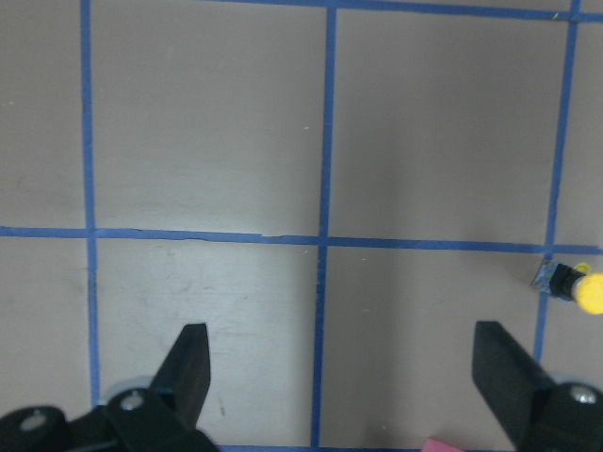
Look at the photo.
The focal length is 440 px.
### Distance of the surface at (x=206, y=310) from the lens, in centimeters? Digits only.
46.9

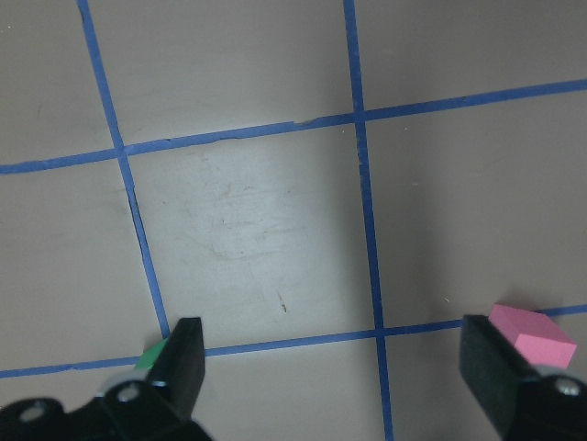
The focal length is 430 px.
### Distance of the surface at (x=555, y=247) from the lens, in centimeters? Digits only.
45.0

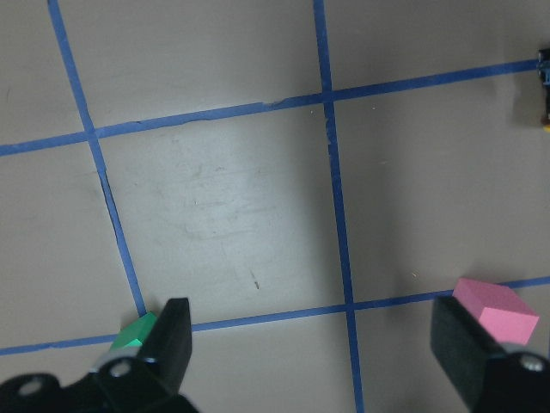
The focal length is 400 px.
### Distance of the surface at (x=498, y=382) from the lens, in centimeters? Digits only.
9.3

